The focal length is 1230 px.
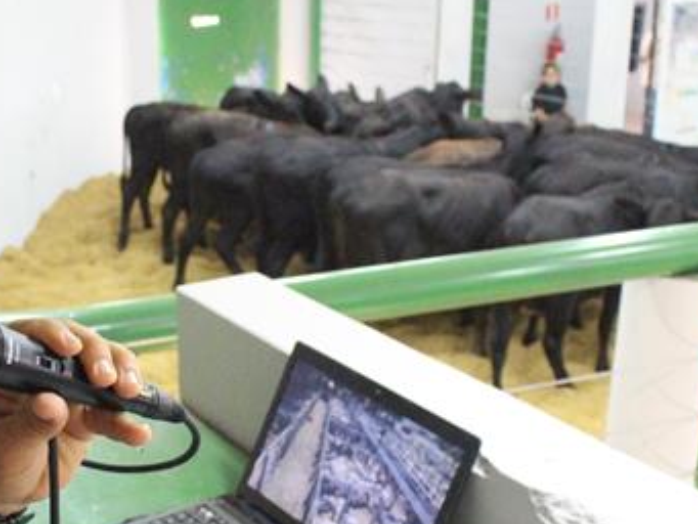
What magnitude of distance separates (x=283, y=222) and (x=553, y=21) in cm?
356

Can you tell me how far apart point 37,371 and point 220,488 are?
57cm

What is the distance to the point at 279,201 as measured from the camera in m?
5.35

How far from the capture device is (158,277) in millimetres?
5620

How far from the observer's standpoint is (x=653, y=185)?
5.20 m

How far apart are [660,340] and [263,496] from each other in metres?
0.97

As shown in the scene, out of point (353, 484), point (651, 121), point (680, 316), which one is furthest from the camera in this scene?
point (651, 121)

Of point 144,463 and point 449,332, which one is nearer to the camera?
point 144,463

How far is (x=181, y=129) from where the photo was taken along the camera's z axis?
5.85 m

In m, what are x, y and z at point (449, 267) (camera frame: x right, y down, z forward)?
(0.15, 0.01, 1.87)

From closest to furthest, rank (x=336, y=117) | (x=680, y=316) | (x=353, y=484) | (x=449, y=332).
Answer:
(x=353, y=484)
(x=680, y=316)
(x=449, y=332)
(x=336, y=117)

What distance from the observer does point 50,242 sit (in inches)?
233

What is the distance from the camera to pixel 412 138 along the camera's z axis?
20.0 ft

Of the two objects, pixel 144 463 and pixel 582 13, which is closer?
pixel 144 463

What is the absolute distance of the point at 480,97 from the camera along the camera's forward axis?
723 cm

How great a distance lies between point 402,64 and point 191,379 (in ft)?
21.3

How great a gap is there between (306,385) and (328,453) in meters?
0.09

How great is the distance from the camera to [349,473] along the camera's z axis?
4.32ft

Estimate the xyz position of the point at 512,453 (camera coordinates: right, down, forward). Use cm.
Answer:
(16, 19, 123)

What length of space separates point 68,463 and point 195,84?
6416 millimetres

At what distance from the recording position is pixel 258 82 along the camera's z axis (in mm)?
7749

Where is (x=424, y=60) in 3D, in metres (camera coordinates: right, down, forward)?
(0.45, -1.24, 7.90)

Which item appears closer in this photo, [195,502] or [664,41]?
[195,502]
